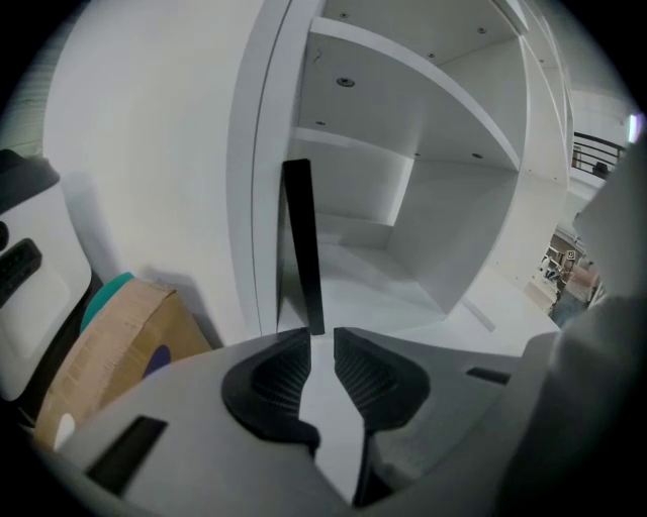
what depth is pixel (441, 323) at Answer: Estimated at 202 mm.
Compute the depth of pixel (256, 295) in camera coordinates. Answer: I'd say 114 mm.
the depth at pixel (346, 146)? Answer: 277 mm from the camera.
